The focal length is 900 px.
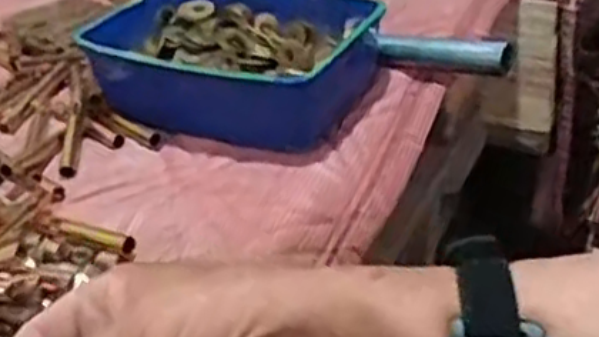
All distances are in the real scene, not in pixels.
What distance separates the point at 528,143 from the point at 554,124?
0.107ft

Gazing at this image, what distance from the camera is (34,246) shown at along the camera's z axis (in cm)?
55.4

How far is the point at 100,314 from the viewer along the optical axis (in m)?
0.375

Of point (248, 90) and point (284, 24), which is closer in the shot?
point (248, 90)

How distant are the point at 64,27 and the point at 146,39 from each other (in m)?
0.117

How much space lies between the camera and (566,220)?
109.4cm

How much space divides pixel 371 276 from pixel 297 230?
0.200 meters

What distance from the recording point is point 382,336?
1.135 feet

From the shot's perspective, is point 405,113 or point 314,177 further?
point 405,113

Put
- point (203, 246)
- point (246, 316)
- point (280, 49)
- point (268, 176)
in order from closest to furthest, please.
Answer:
point (246, 316) < point (203, 246) < point (268, 176) < point (280, 49)

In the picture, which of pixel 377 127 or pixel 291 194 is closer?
pixel 291 194

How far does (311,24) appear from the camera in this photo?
2.309 ft

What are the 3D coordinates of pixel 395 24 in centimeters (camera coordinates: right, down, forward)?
(8.2, -12.3, 76.9)

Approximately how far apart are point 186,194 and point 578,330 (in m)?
0.321

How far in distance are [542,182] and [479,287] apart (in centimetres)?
65.0

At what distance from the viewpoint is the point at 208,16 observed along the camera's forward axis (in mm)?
722

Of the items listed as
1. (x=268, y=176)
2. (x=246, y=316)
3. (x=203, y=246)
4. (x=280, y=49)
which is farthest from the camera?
(x=280, y=49)

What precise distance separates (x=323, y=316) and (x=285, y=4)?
0.406 metres

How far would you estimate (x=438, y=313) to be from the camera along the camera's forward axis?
1.131 feet

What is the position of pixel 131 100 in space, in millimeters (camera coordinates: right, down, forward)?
(-125, -51, 676)

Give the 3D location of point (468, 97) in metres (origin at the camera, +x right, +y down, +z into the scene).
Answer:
(0.173, -0.072, 0.917)

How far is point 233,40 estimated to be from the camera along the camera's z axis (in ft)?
2.328

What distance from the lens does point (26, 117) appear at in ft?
2.261
